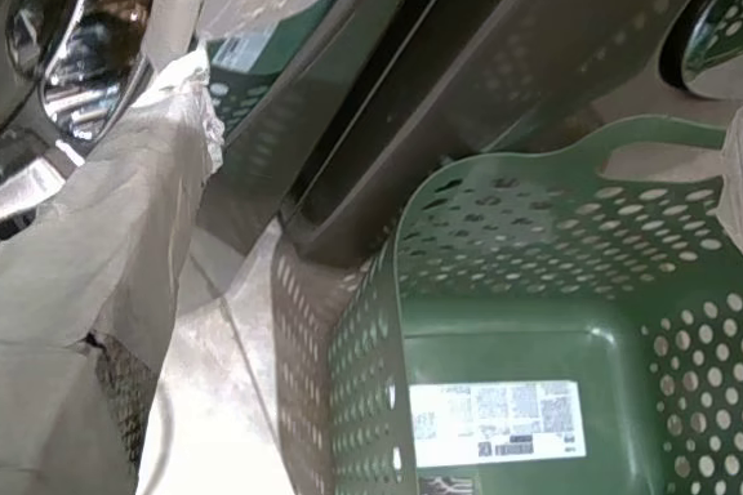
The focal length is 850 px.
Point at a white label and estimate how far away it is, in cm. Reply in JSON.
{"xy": [494, 423], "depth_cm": 78.7}
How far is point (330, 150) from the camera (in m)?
0.552
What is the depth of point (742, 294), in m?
0.680
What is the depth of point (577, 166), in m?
0.565
